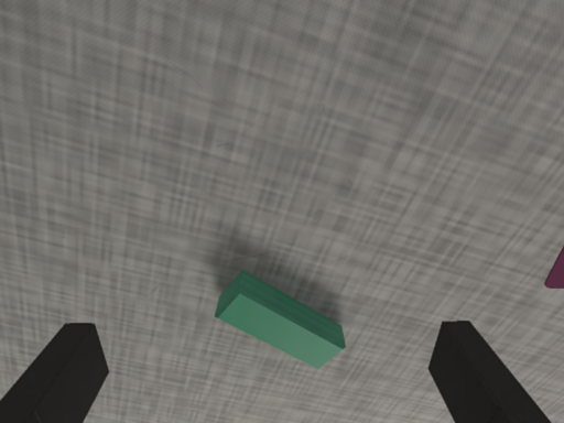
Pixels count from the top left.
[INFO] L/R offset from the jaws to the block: Right by 0.4 centimetres
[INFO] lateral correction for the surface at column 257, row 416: Left
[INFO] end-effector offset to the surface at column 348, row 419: Right by 4.7 centimetres, down by 12.4 centimetres, forward by 5.4 centimetres
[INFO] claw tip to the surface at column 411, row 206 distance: 7.7 centimetres
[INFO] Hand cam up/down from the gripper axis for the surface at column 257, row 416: Down
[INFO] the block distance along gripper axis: 3.4 centimetres
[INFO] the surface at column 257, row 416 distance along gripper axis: 5.6 centimetres
